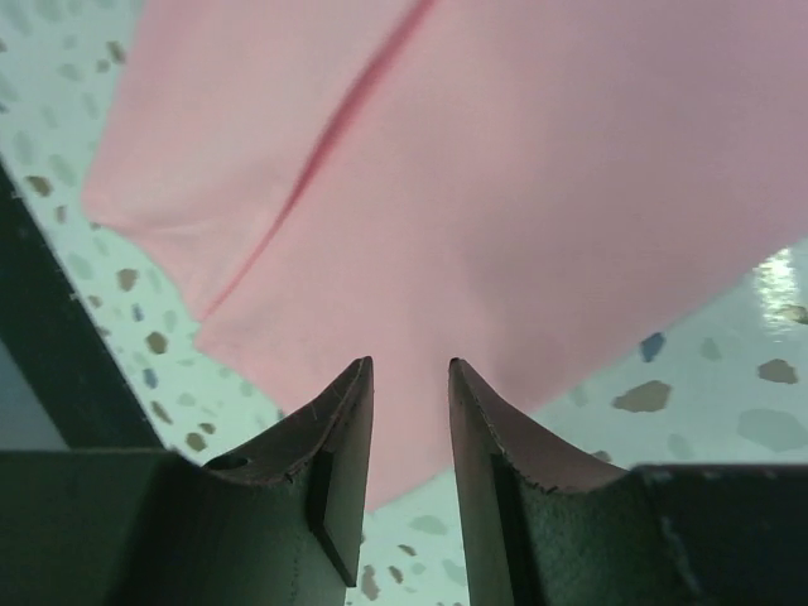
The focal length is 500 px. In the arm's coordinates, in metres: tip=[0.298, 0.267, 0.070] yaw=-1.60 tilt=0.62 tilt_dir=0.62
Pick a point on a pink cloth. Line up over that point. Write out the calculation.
Pink cloth: pixel (553, 173)
Where the gripper would land: (466, 306)
Gap right in the picture ≈ 0.028 m
Gap up in the picture ≈ 0.053 m
Picture right, in the arm's axes = (cos(yaw), sin(yaw)) = (cos(-1.60), sin(-1.60)) = (-0.029, -1.000)
Picture up, in the arm's axes = (-sin(yaw), cos(yaw)) = (1.000, -0.029)
Move = gap right × picture right + gap up × picture up = 0.028 × (-0.029, -1.000) + 0.053 × (1.000, -0.029) = (0.052, -0.030) m
Goal = tip + move = (0.298, 0.267) + (0.052, -0.030) = (0.350, 0.237) m
Length of the move = √(0.052² + (-0.030)²) = 0.060 m
Lined up before the move (within 0.02 m)? 0.060 ≥ 0.02, so no
